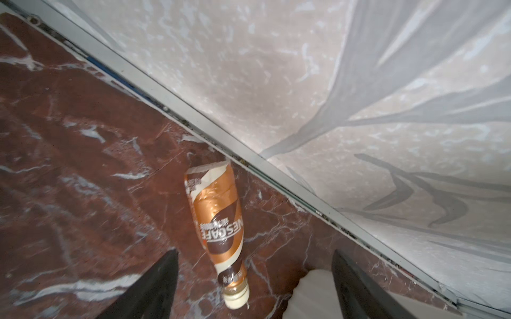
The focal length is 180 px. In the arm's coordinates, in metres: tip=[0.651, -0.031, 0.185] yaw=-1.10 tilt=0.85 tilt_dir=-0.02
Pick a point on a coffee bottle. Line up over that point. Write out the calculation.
Coffee bottle: pixel (218, 221)
Where the gripper would land: (200, 234)
Offset right in the image ≈ 0.015 m
Offset up in the image ≈ 0.014 m
Image right, in the arm's axes = (cos(yaw), sin(yaw)) = (cos(-1.10), sin(-1.10)) = (0.454, -0.891)
Image up, in the arm's axes = (-sin(yaw), cos(yaw)) = (0.891, 0.454)
Move = offset right × image right + offset up × image up = 0.015 × (0.454, -0.891) + 0.014 × (0.891, 0.454) = (0.019, -0.007) m
New position = tip + move = (0.651, -0.031) + (0.019, -0.007) = (0.670, -0.038) m
Length of the move = √(0.019² + (-0.007)²) = 0.02025 m
Lined up before the move (within 0.02 m)? 0.02025 ≥ 0.02, so no
